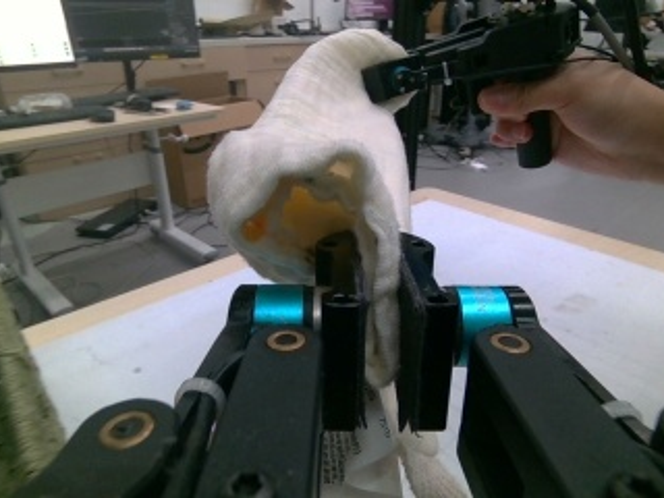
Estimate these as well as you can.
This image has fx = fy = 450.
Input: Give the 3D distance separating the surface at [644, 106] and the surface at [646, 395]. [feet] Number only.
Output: 0.7
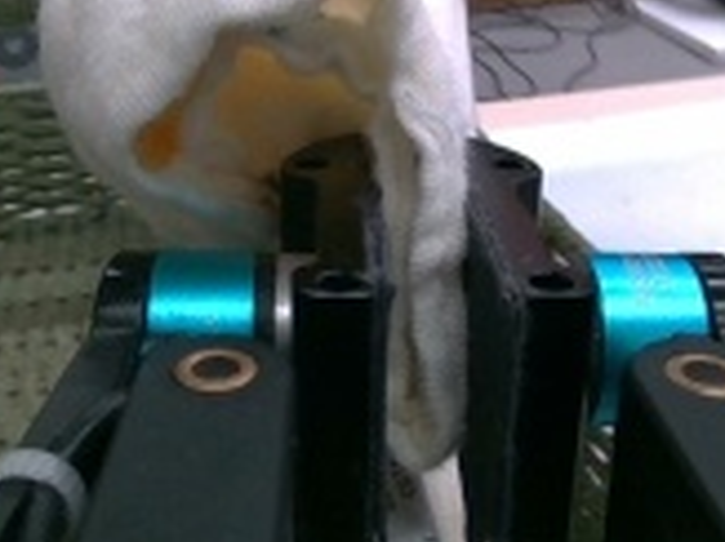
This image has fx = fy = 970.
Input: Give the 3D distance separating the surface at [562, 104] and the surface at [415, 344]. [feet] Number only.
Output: 1.8
